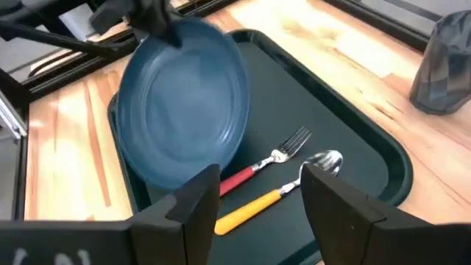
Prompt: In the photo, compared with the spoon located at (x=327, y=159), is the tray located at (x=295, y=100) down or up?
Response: Up.

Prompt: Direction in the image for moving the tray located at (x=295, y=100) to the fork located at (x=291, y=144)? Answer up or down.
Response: Down.

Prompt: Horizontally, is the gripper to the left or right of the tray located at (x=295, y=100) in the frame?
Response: Left.

